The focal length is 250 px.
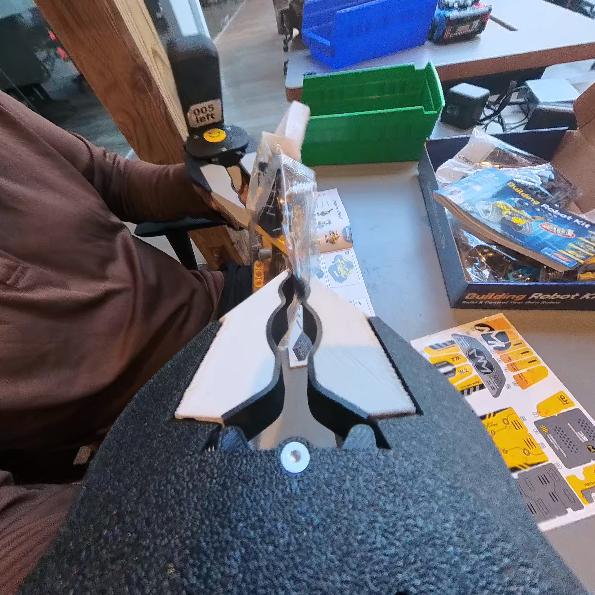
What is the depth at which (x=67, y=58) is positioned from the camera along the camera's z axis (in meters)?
3.340

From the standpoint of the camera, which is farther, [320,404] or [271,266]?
[271,266]

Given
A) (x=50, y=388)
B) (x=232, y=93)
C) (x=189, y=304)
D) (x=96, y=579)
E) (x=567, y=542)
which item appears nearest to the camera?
(x=96, y=579)

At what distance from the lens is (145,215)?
490 mm

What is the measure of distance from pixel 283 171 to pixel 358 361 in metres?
0.123

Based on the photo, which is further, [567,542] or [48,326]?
[48,326]

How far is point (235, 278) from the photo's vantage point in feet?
1.824

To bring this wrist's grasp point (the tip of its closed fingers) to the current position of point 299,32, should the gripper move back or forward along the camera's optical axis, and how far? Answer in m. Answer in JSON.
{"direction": "forward", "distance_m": 0.752}

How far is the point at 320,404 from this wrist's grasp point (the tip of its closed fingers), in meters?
0.092

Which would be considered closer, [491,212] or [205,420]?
[205,420]

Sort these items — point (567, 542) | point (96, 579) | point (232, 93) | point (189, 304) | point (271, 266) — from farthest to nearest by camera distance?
point (232, 93), point (189, 304), point (567, 542), point (271, 266), point (96, 579)

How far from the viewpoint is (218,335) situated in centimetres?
8.8

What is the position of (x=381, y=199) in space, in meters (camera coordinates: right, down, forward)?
(0.162, -0.188, 0.477)

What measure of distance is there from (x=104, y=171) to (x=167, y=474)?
54.5cm

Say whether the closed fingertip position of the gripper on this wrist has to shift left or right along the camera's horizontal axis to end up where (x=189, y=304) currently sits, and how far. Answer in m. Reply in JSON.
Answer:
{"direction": "left", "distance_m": 0.186}

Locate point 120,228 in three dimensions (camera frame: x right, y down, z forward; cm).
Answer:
(-28.2, -10.9, 39.7)

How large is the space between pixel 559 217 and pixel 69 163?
2.234ft

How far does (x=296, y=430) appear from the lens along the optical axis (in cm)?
28.7

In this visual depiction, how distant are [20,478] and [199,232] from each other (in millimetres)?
952

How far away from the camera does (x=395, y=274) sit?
0.381 metres

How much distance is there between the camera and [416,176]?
1.640ft

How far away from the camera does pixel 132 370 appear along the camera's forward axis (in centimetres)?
34.5

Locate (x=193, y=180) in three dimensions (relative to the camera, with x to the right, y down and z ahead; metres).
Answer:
(-0.112, -0.127, 0.270)

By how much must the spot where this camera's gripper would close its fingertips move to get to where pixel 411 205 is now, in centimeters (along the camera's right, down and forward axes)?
(20.9, -15.5, 30.4)

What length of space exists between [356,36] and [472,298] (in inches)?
28.03

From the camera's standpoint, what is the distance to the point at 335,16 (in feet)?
1.859

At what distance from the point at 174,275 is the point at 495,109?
72.2 centimetres
